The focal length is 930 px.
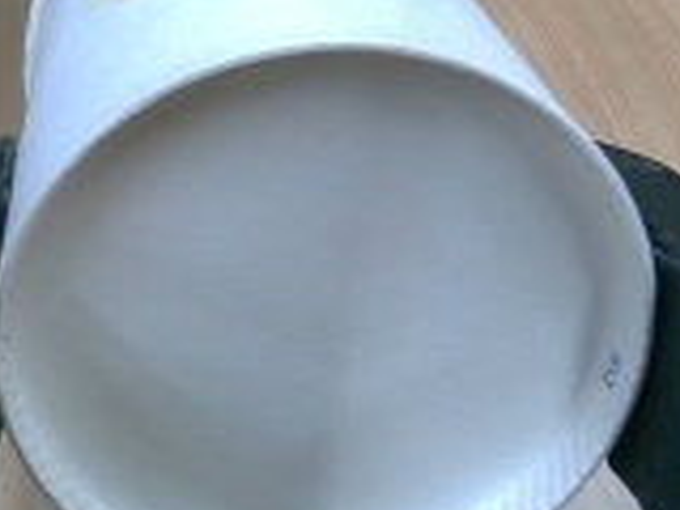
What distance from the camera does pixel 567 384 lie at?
82 mm

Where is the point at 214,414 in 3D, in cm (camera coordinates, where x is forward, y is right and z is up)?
(7.8, -1.1, -1.3)

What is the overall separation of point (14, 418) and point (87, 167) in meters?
0.02

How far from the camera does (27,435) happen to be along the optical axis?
0.07 metres

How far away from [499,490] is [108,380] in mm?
35

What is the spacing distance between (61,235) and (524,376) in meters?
0.04

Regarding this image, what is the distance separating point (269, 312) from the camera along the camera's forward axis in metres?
0.07

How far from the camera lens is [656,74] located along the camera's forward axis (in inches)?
11.55

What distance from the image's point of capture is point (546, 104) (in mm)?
69

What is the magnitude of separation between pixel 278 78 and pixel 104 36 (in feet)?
0.07

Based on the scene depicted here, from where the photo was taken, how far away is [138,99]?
65mm

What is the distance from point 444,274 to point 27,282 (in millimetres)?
33

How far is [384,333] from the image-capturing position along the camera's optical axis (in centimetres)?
7.7

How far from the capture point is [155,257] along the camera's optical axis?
7.1 cm

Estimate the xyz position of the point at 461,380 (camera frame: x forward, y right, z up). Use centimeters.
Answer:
(8.0, 1.0, -1.0)

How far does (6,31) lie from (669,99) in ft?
0.75

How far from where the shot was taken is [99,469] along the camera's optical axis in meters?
0.08

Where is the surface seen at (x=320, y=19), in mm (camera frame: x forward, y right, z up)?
(67, -1, 17)
